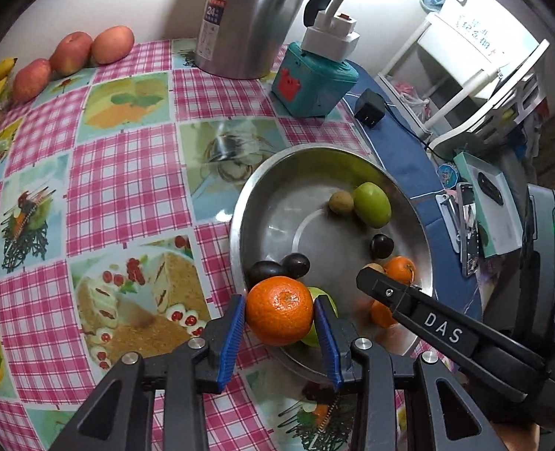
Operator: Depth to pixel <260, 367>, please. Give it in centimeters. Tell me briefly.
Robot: Roughly 15.6cm.
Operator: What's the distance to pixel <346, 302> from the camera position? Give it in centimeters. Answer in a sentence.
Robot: It's 20.2cm away.
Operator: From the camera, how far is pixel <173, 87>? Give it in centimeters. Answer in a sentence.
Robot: Pixel <173, 87> sits about 22.7cm away.
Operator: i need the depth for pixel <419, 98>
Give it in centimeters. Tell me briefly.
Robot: 45.1cm from the camera.
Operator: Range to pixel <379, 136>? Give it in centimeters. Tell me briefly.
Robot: About 33.2cm from the camera.
